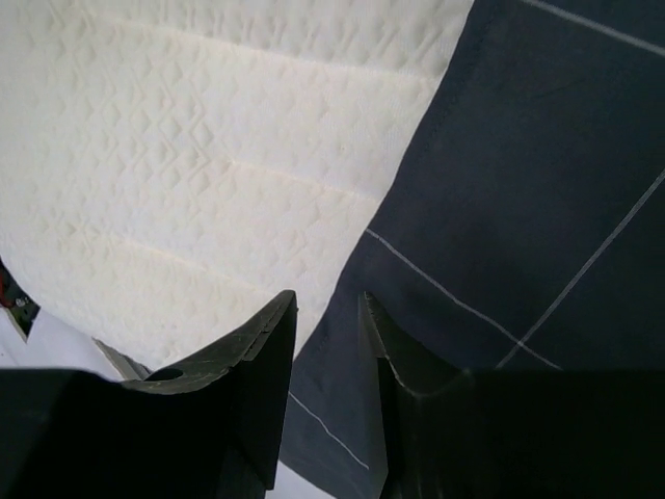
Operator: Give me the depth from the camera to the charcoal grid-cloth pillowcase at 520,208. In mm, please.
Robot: The depth is 148 mm.
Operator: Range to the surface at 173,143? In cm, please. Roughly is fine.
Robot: Approximately 21 cm.
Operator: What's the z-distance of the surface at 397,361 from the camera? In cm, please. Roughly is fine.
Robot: Approximately 8 cm.
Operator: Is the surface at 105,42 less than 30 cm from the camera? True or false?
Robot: true
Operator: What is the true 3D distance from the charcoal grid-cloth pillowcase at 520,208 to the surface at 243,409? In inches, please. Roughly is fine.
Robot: The distance is about 5 in.
